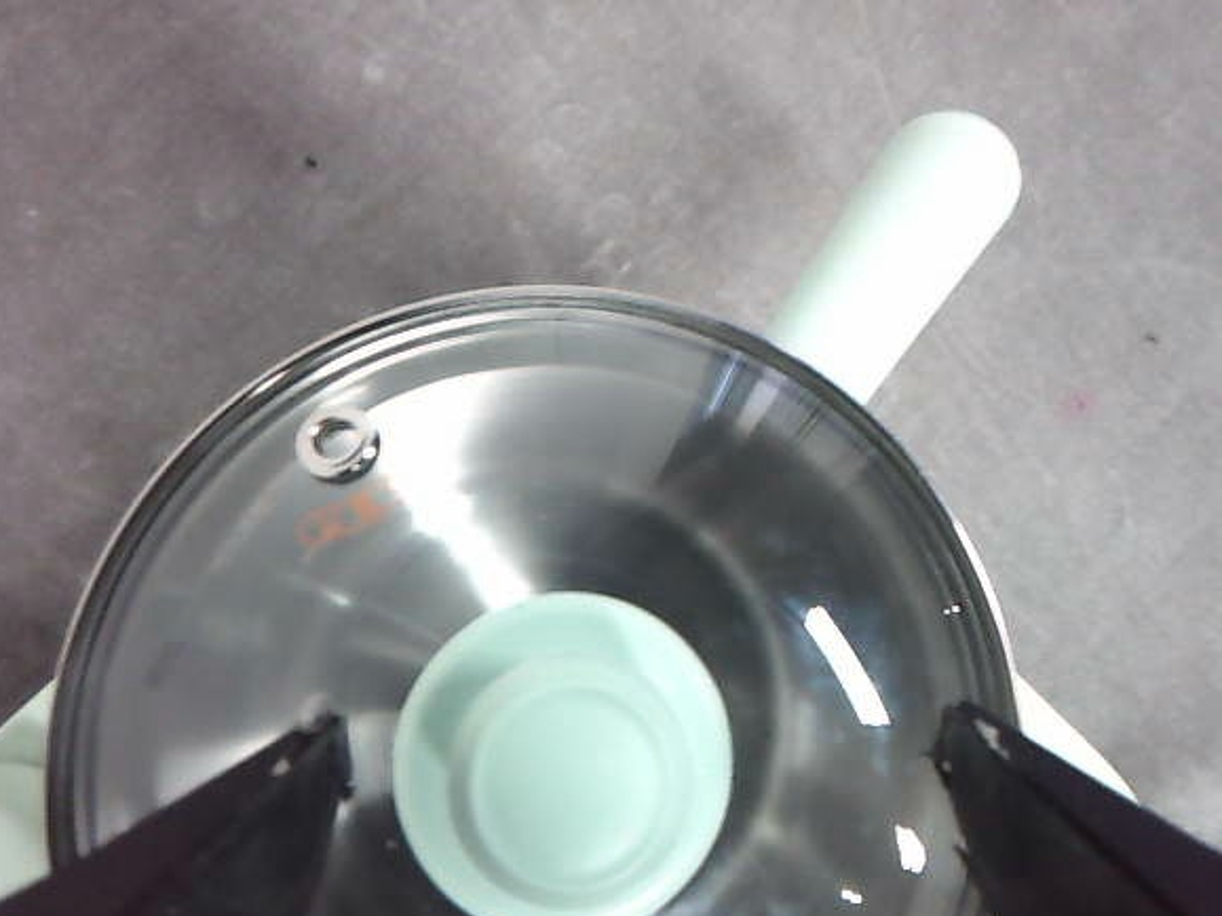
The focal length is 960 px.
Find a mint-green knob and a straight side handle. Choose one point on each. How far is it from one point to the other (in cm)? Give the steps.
Mint-green knob: at (564, 767), depth ≈ 11.6 cm
Straight side handle: at (895, 254), depth ≈ 20.2 cm
Difference across the image ≈ 10.5 cm
Depth difference = 20.2 − 11.6 = 8.6 cm
Distance = √(difference across the image² + depth difference²) = √(10.5² + 8.6²) = 13.6 cm
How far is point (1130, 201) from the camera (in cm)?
35.0
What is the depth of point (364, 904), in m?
0.16
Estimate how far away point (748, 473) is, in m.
0.17
